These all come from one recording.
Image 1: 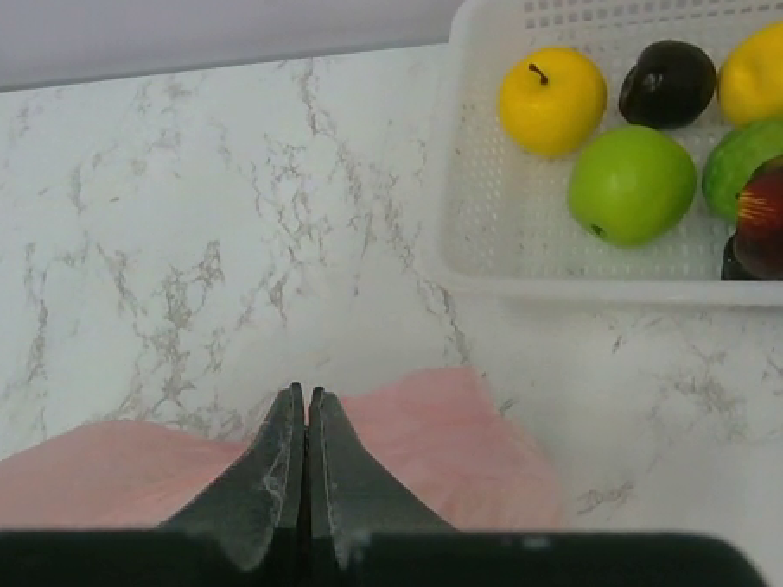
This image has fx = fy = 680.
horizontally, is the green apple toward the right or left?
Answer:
Right
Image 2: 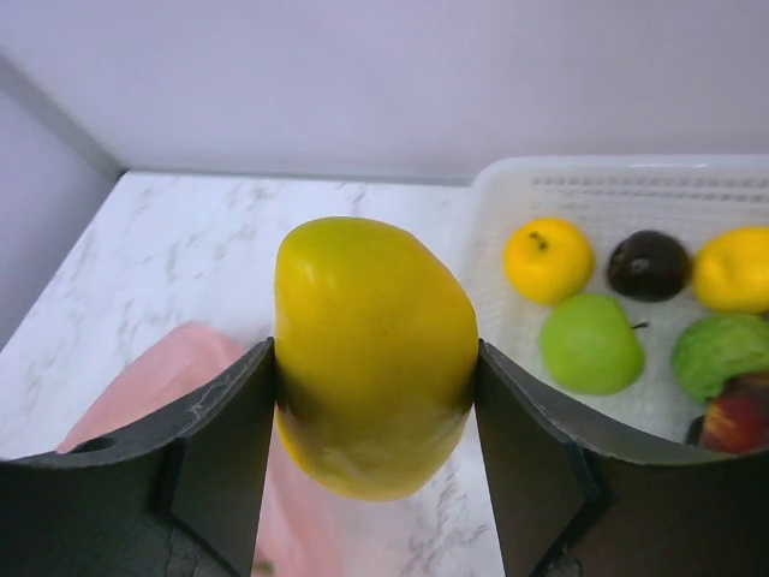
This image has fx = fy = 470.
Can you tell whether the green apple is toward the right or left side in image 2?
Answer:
Right
